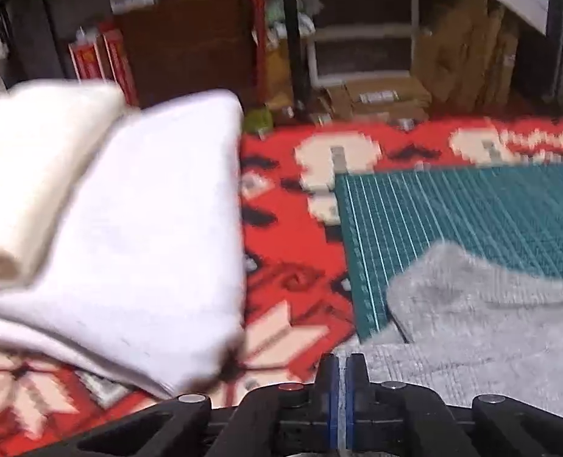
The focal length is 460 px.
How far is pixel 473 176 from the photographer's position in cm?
31.1

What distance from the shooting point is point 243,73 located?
157.0cm

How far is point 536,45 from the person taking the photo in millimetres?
1403

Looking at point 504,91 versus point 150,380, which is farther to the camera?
point 504,91

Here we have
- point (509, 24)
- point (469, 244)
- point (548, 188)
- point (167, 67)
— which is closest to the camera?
point (469, 244)

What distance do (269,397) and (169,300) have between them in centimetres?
12.3

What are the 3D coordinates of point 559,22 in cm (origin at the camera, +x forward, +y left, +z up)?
(125.4, -93.8, 75.3)

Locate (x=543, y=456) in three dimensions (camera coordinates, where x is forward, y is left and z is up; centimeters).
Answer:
(6.0, -4.3, -3.9)

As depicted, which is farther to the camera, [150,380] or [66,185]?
[66,185]

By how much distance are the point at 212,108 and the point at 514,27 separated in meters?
1.469

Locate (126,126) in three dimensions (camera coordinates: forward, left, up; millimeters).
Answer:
(351, 128, 84)

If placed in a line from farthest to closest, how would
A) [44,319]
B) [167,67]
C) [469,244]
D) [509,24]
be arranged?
[167,67]
[509,24]
[469,244]
[44,319]

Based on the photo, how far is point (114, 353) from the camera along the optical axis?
19.2 centimetres

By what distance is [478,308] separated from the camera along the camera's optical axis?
0.637 ft

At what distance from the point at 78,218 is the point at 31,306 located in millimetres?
68

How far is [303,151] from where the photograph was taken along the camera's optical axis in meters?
0.372

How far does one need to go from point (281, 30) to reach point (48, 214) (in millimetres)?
1382

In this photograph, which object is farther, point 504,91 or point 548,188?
point 504,91

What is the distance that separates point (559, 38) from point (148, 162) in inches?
61.82

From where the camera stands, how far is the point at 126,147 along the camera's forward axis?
12.72 inches

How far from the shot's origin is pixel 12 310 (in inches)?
8.51

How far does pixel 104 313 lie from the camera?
20.6 cm

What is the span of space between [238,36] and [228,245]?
1.429 metres
